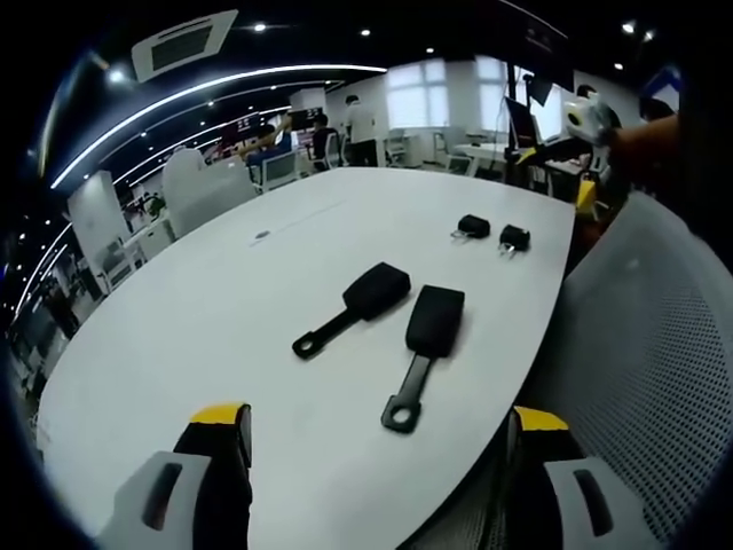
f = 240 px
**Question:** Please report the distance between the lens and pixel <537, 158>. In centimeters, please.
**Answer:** About 27.6 cm

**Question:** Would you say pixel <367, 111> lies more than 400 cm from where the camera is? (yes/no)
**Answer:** No

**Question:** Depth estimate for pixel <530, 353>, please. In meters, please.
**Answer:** About 0.212 m

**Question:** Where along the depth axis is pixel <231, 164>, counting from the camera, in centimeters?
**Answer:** About 91.2 cm

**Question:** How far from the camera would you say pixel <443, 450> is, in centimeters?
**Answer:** About 15.8 cm

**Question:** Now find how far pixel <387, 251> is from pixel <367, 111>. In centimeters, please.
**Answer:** About 343.7 cm

